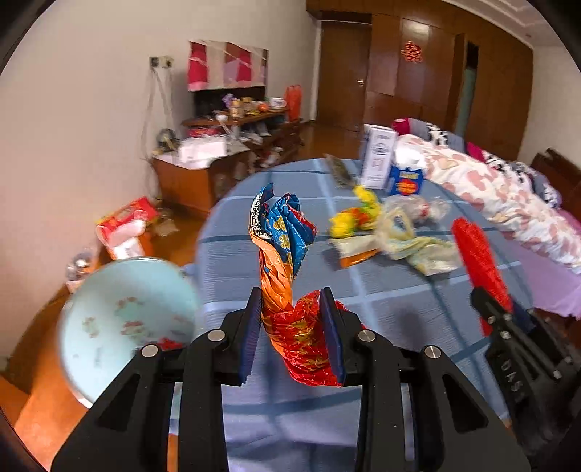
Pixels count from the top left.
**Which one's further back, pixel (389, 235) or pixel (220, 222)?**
Pixel (220, 222)

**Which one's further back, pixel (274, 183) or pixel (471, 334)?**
Pixel (274, 183)

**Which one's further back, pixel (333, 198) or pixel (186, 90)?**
Pixel (186, 90)

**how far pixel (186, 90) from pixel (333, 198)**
Roughly 1478 mm

